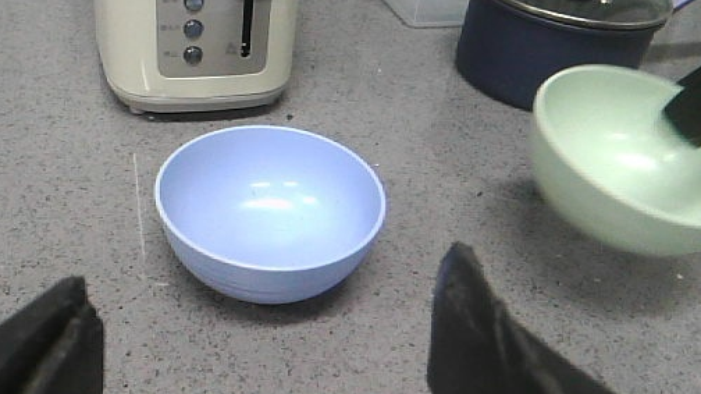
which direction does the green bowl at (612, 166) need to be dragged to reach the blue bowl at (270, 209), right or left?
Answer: left
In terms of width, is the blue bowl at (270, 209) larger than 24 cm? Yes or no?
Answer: no
